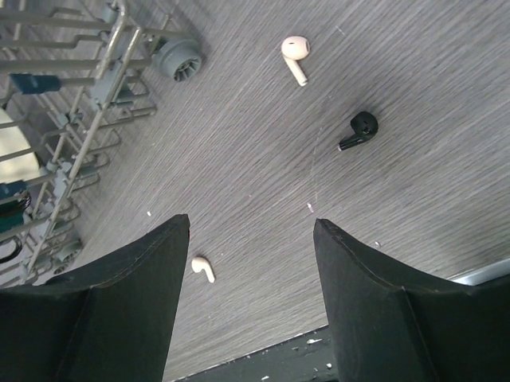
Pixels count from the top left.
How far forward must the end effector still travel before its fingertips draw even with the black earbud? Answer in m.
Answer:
0.075 m.
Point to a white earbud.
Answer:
(202, 268)
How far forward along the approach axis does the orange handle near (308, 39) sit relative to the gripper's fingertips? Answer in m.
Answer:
Not in this picture.
